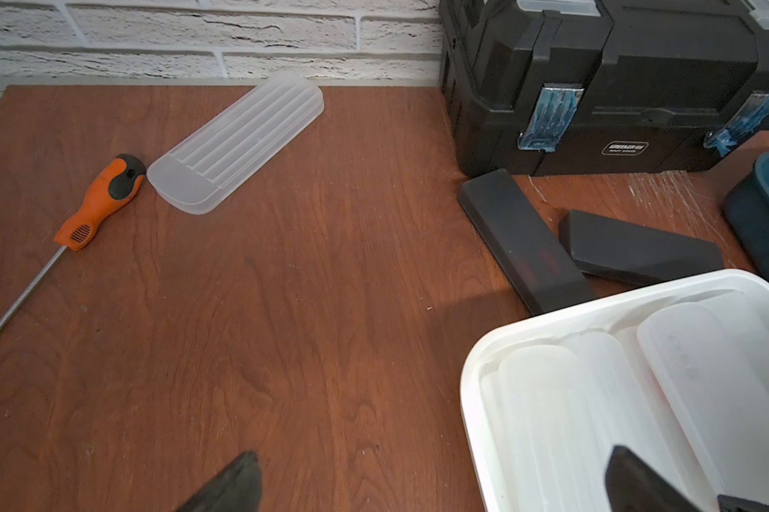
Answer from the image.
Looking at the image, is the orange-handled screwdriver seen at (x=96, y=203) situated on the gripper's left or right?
Left!

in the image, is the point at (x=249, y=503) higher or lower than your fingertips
The point at (x=249, y=503) is lower in the image.

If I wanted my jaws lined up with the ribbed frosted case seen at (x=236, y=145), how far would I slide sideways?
Should be 23.4 cm left.

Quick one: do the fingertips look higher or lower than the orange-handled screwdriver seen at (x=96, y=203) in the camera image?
The fingertips are lower in the camera image.

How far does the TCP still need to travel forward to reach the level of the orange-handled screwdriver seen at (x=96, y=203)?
Approximately 26.8 cm.

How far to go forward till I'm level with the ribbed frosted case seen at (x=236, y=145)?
That'd be 36.3 cm.

